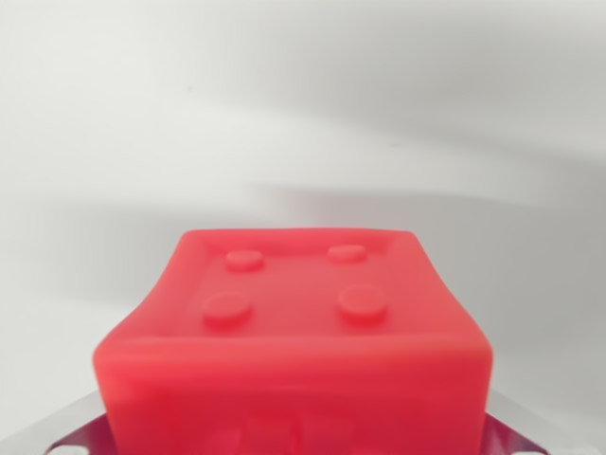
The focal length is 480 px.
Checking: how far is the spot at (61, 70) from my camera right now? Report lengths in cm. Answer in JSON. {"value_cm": 15.7}
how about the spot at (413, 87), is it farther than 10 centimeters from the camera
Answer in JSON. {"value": true}
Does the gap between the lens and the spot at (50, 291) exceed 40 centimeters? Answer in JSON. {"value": false}
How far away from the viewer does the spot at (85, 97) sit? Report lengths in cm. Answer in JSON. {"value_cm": 15.9}
